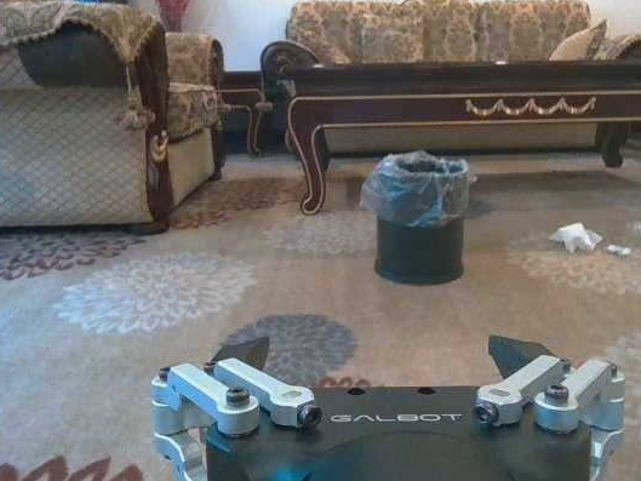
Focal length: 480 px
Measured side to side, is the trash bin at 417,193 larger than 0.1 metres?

yes

